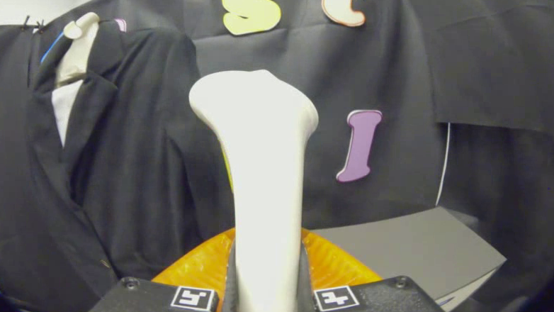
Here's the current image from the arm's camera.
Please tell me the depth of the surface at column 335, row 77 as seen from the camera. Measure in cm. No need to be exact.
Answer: 69 centimeters
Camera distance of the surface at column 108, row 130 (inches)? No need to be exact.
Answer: 10 inches
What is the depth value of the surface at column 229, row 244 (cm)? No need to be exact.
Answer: 12 centimeters
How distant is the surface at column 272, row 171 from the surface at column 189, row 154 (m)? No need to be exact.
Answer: 0.18 meters
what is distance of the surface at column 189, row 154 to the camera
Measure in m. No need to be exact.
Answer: 0.27 meters
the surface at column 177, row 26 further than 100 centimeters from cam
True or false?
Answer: false
